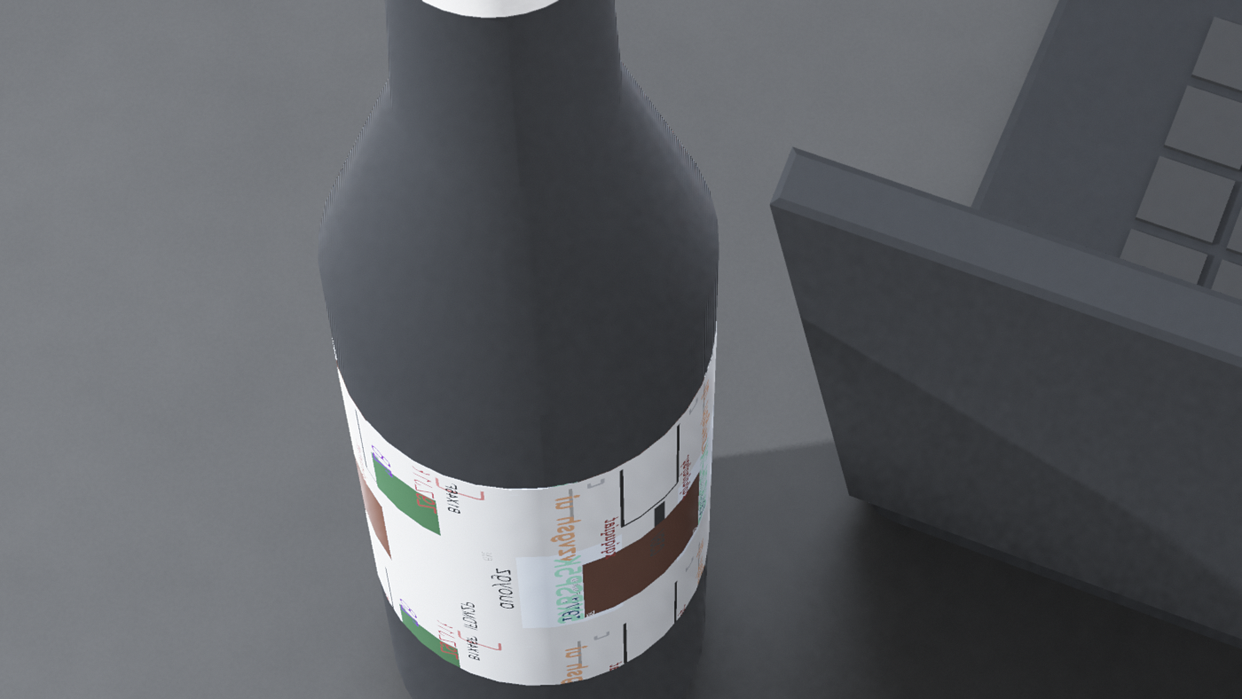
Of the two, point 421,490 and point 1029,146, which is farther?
point 1029,146

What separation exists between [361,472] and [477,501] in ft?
0.119

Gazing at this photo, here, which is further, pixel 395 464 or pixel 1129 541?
pixel 1129 541

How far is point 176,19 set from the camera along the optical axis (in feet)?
2.020

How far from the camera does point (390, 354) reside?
0.409 meters

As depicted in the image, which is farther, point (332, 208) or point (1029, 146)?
point (1029, 146)

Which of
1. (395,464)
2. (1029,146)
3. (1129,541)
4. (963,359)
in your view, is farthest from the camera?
(1029,146)

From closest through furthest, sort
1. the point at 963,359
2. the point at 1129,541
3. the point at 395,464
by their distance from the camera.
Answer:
the point at 963,359 < the point at 395,464 < the point at 1129,541

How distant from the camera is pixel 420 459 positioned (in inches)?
16.93

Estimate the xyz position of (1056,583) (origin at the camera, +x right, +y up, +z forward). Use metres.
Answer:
(0.084, -0.045, 0.547)

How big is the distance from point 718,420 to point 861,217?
0.216 m

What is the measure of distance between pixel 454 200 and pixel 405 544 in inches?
3.73

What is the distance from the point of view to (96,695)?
537mm

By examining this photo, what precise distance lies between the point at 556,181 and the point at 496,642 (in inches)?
4.78

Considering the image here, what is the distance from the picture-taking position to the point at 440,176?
1.260 ft

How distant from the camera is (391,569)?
1.583 ft

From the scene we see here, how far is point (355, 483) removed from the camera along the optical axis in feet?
1.834

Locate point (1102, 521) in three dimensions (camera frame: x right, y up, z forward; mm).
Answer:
(80, -29, 472)

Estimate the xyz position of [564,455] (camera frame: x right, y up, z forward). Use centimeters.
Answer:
(-0.8, -1.6, 42.1)

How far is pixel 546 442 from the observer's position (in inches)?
16.40

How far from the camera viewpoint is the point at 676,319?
1.352 ft

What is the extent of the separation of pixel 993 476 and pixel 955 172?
13.5cm

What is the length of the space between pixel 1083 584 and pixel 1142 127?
102 mm
